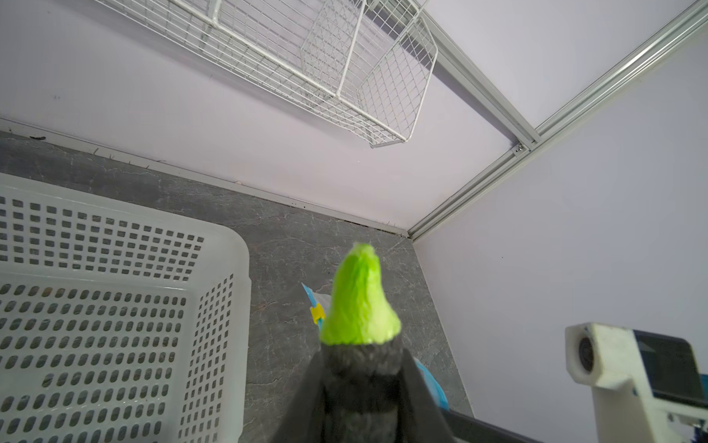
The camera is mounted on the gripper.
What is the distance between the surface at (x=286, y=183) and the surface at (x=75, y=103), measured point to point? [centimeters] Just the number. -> 32.1
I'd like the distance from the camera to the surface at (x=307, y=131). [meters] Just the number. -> 0.479
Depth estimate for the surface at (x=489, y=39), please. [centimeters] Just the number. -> 40.3
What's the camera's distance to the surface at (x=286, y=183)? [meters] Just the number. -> 0.563
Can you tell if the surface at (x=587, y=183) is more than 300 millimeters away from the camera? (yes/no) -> Yes.
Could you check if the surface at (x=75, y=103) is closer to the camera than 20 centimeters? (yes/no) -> No.
